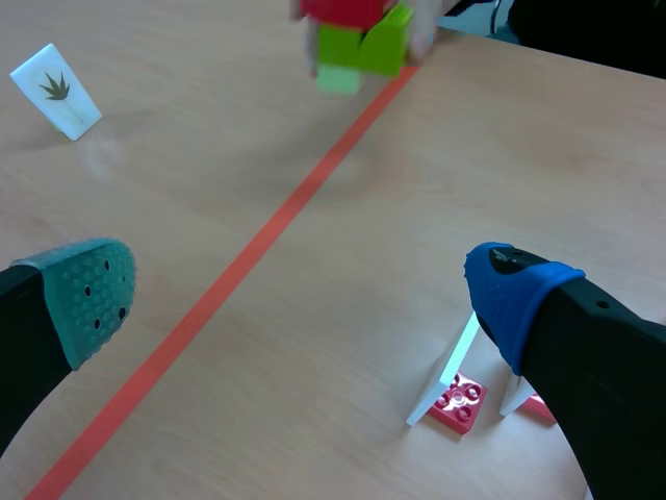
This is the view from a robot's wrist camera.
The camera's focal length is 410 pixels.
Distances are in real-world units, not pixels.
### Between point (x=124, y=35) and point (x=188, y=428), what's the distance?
590 mm

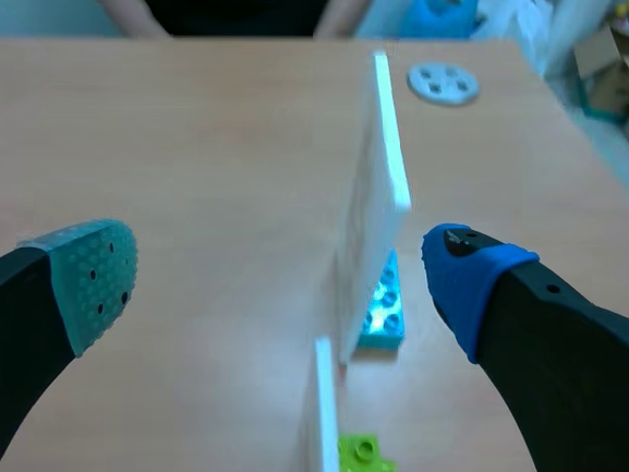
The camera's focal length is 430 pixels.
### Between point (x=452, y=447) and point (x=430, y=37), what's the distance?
1552 mm

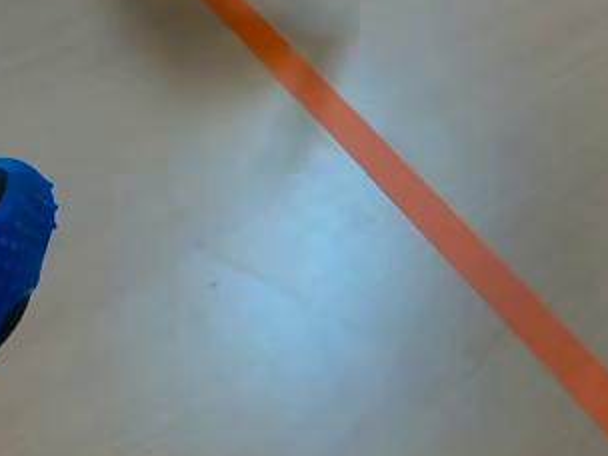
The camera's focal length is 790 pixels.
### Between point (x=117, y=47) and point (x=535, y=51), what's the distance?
222 mm

